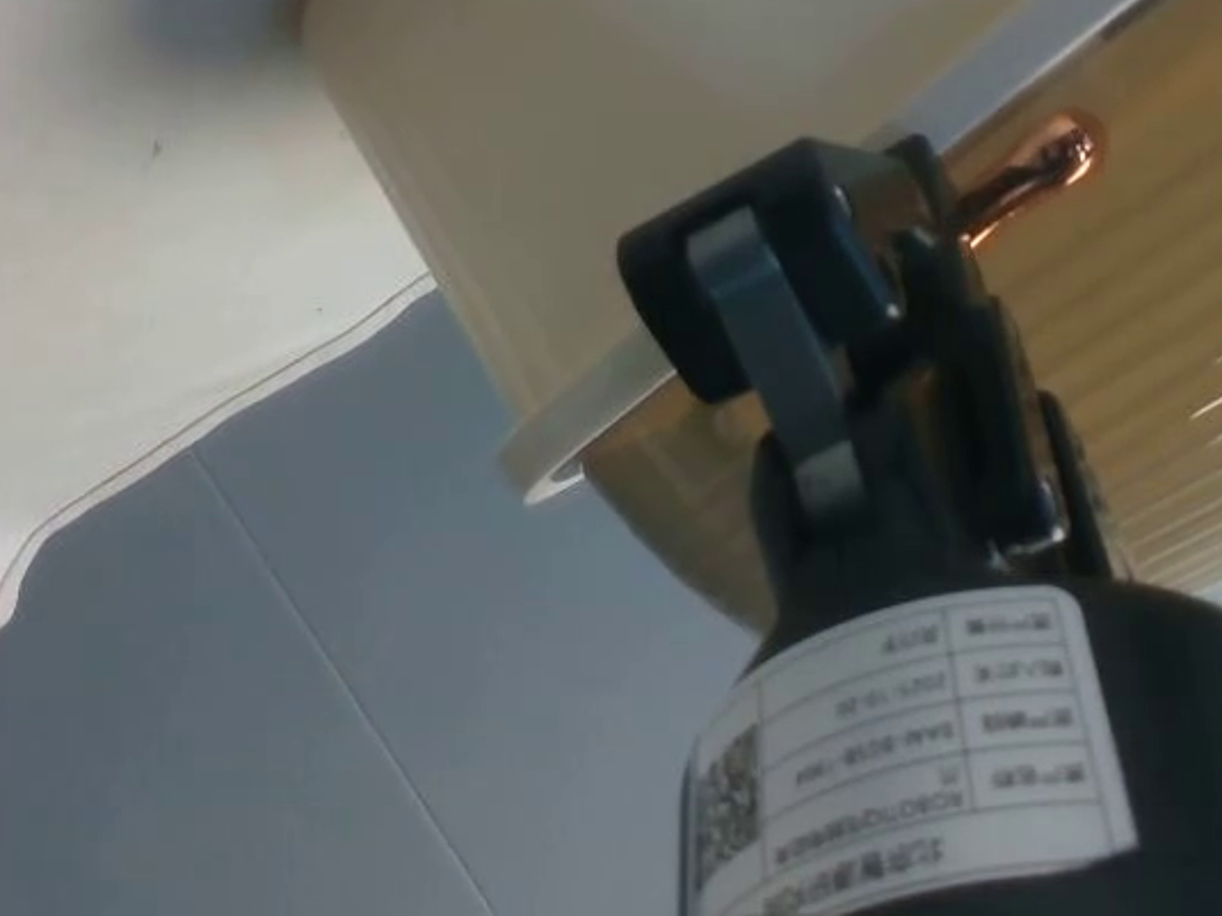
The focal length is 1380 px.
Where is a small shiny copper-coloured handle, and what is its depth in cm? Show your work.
Location: (1063, 151)
Edges: (1014, 149), (1044, 197)
Size in pixels = sqrt((1044 - 1014)^2 + (197 - 149)^2) = 57 px
True size ≈ 1.1 cm
Depth = focal length * true size / size in pixels = 1380 * 1.1 / 57 = 26.6 cm
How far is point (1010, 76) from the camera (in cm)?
24.3
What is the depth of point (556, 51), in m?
0.304
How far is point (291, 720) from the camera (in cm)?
134.2
